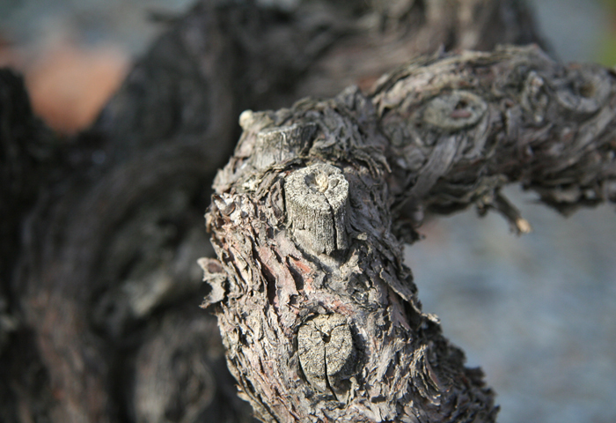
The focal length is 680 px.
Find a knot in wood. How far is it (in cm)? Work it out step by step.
Pixel: (318, 207)
Edge pixels: (312, 165), (324, 252)
Size in the image = sqrt((324 - 312)^2 + (252 - 165)^2) = 88 px
True size ≈ 1.7 cm
Depth = focal length * true size / size in the image = 680 * 1.7 / 88 = 13.1 cm
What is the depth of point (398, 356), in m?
0.132
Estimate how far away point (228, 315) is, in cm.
13.7
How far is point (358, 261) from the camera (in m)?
0.133
